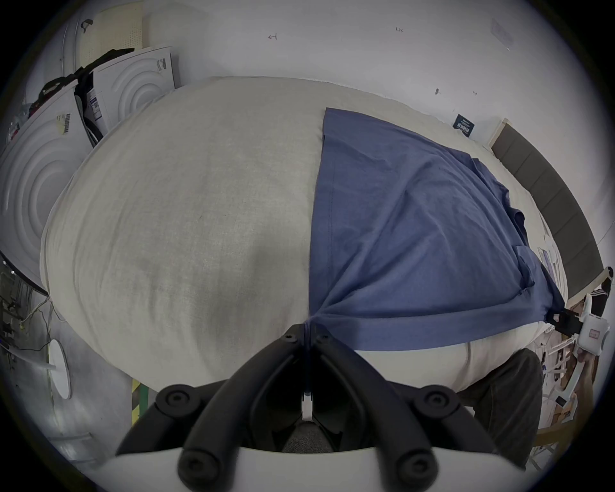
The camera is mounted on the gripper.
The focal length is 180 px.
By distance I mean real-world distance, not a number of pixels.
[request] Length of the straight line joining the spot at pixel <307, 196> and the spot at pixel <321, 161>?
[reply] 7.2 centimeters
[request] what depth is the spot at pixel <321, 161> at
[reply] 23.4 centimeters
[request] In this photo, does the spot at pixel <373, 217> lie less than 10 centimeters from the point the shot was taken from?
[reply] no
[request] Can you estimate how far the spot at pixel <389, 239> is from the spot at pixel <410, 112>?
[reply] 78.3 centimeters
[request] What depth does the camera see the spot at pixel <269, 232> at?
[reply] 17.6 centimeters
